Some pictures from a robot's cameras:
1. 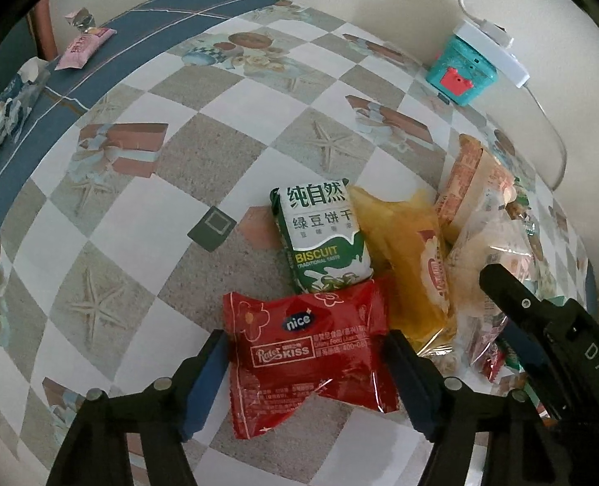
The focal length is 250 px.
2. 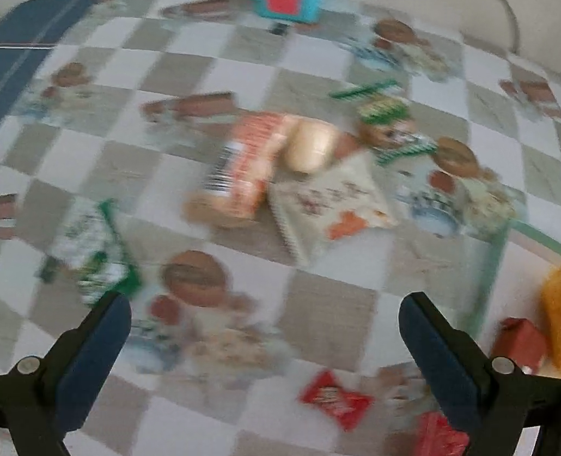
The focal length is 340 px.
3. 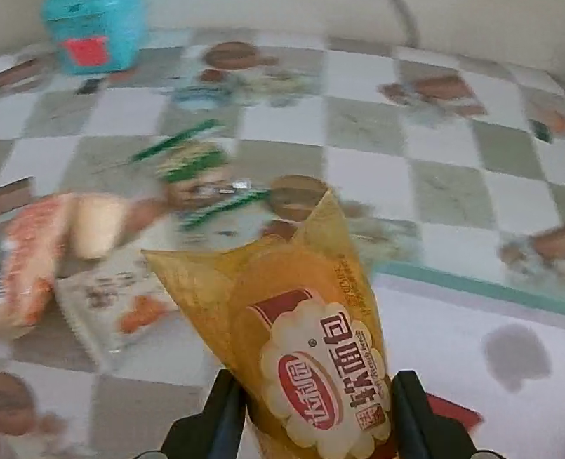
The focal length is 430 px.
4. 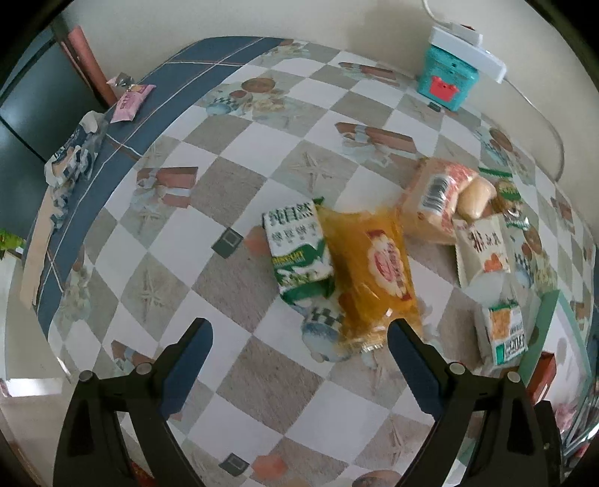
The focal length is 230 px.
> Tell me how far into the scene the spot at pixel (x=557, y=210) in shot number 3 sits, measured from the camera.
about 31.2 cm
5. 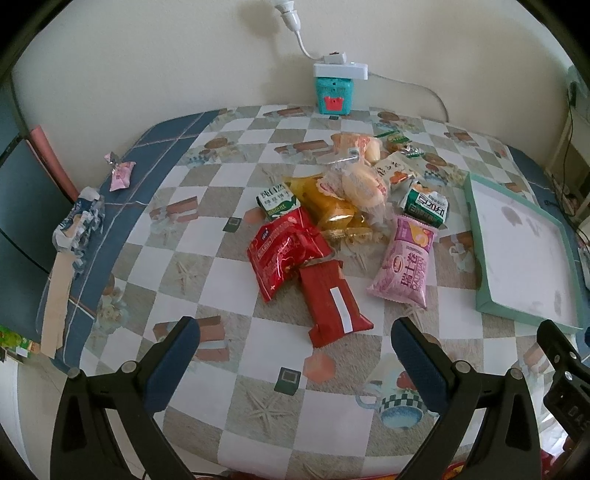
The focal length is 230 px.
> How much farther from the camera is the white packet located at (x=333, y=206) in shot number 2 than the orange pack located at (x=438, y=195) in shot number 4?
8.5 cm
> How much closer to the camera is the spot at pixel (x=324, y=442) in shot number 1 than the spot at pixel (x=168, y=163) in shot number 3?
16.7 cm
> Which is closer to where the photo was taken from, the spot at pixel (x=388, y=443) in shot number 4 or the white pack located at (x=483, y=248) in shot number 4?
the spot at pixel (x=388, y=443) in shot number 4
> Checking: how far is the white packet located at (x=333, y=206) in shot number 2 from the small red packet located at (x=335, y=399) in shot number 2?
about 13.3 cm
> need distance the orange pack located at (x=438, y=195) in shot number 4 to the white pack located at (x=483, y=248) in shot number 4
about 7.6 cm
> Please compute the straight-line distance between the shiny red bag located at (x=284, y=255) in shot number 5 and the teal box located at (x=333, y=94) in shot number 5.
about 39.1 cm
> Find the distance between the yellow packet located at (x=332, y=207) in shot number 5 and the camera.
about 23.6 cm
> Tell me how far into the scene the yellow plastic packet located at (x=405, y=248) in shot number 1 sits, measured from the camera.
about 12.2 cm
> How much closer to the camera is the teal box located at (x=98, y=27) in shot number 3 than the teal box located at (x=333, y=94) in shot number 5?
7.4 cm
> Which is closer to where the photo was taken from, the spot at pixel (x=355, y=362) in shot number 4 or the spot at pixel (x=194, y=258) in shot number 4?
the spot at pixel (x=355, y=362) in shot number 4
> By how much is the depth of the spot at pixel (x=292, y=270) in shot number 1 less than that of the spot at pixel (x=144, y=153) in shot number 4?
10.0 cm
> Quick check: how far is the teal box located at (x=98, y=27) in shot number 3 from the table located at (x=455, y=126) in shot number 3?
about 32.2 cm
